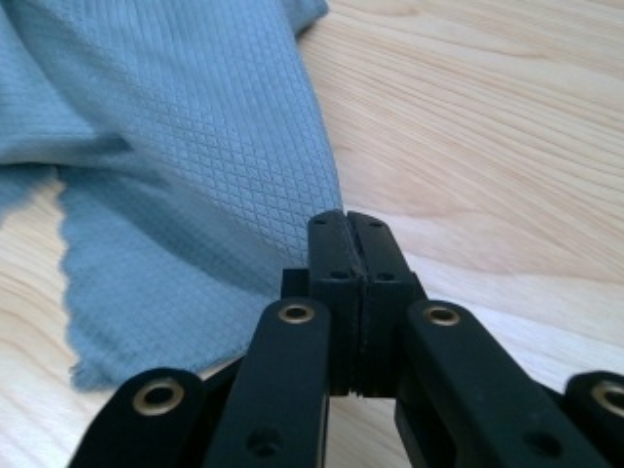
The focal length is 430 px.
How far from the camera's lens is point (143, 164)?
144mm

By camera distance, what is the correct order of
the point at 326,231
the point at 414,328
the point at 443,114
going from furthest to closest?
the point at 443,114, the point at 326,231, the point at 414,328

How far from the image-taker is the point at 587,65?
0.624ft

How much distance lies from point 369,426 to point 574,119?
0.15 meters

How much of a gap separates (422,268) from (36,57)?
0.15 meters

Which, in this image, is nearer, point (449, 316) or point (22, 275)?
point (449, 316)

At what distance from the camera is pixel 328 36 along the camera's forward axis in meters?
0.20

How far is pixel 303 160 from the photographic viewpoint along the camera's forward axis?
11.5 cm

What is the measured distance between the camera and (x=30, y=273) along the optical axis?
14.1 centimetres

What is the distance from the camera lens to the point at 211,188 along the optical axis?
111mm

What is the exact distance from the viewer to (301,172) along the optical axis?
0.11 m

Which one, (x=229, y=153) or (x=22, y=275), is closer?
(x=229, y=153)

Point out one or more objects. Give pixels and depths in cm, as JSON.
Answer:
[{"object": "diamond-weave cloth", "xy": [170, 155], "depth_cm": 11.6}]

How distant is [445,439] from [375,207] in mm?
98

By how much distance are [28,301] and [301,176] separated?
0.10 metres

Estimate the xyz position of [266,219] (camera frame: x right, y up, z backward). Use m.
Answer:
(-0.012, 0.004, -0.107)

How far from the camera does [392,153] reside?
6.52 inches

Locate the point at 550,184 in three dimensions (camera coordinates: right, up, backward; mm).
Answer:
(89, 18, -157)
